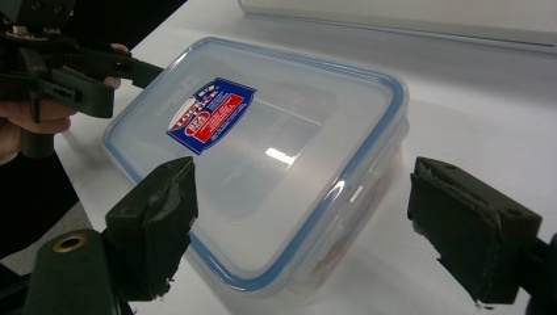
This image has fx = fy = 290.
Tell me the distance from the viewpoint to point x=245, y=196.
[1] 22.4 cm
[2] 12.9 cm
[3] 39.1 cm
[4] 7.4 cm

[2] 12.9 cm

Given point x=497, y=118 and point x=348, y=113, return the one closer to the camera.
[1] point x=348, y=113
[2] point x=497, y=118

[1] point x=348, y=113

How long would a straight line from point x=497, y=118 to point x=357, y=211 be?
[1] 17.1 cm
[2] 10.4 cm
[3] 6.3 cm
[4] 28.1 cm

[2] 10.4 cm

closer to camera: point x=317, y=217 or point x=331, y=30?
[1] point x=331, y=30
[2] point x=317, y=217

[2] point x=317, y=217

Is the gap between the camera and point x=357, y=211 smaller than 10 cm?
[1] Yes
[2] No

[2] No

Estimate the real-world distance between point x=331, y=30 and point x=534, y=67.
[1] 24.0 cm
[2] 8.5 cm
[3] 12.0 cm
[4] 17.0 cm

[4] 17.0 cm

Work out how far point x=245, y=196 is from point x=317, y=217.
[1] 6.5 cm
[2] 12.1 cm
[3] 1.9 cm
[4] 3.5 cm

[4] 3.5 cm

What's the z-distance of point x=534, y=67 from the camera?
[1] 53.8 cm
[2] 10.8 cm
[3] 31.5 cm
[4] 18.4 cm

[4] 18.4 cm

